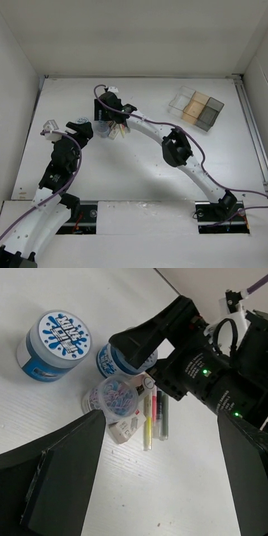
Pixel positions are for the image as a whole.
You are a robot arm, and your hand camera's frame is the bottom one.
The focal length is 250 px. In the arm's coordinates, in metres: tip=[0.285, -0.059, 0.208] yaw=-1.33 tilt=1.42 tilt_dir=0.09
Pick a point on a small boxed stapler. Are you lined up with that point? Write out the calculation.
Small boxed stapler: at (124, 428)
Where the gripper would land if lowered vertically: (40, 461)
Error right in the picture ≈ 0.098 m
Error up in the picture ≈ 0.056 m
Picture right, in the arm's axes = (cos(yaw), sin(yaw)) = (cos(-1.33), sin(-1.33)) = (0.238, -0.971)
Picture up, in the arm's axes = (-sin(yaw), cos(yaw)) = (0.971, 0.238)
Move = error right × picture right + error up × picture up = 0.098 × (0.238, -0.971) + 0.056 × (0.971, 0.238) = (0.078, -0.082) m
Goal = tip + move = (0.285, -0.059) + (0.078, -0.082) = (0.363, -0.141) m
Length of the move = √(0.078² + (-0.082)²) = 0.113 m
Lined up (within 0.02 m)? 0.113 ≥ 0.02, so no
